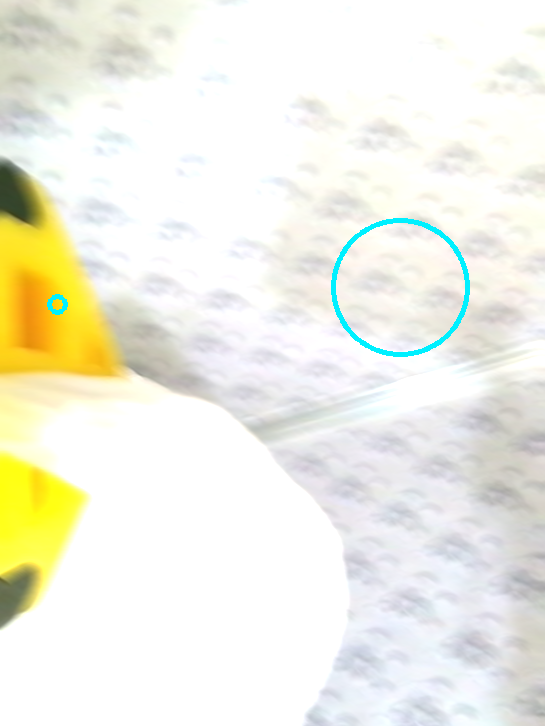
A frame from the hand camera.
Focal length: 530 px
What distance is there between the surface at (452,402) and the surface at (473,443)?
79 millimeters
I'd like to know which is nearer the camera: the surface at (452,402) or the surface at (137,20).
The surface at (137,20)
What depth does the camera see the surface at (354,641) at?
616 millimeters
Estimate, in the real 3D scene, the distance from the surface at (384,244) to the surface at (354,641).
478 millimeters
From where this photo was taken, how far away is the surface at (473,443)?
708 millimeters
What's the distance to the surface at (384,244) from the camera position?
645 millimeters
